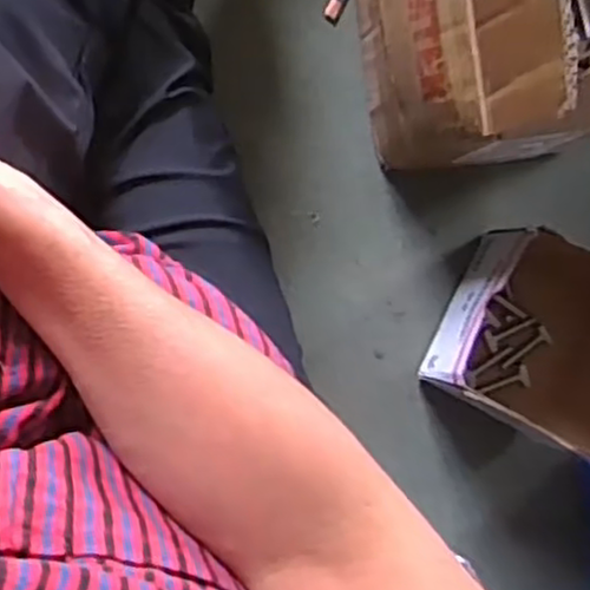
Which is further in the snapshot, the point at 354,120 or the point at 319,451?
the point at 354,120

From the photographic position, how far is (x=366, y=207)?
728mm

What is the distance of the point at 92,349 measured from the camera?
0.34 metres

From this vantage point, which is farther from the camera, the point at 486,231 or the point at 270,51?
the point at 486,231

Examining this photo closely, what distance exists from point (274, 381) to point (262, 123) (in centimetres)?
41.3

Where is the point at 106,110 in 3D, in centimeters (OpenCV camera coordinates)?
(-10.8, -10.7, 46.0)

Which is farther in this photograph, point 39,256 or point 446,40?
point 446,40

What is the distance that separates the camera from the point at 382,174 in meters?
0.73

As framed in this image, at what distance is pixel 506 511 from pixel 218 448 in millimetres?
530

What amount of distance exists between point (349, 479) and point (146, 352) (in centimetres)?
9.6

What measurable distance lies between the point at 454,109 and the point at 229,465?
1.173ft

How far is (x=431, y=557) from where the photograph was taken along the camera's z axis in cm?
33.0

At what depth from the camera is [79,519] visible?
1.032 feet

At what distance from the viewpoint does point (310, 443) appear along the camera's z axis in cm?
33.8

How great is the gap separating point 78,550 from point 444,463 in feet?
1.67

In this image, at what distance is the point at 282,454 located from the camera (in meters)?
0.33

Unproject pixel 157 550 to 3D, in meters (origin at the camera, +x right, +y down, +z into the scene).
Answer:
(-0.055, 0.100, 0.324)

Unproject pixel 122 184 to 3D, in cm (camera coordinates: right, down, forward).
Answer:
(-9.7, -6.2, 45.3)

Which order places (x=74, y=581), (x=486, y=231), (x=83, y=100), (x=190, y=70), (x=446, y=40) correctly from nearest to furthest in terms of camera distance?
(x=74, y=581) → (x=83, y=100) → (x=190, y=70) → (x=446, y=40) → (x=486, y=231)

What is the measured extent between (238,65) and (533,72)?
0.29 m

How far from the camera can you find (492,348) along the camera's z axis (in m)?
0.76

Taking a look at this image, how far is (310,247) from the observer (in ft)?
2.37

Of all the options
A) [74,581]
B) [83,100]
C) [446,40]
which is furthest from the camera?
[446,40]
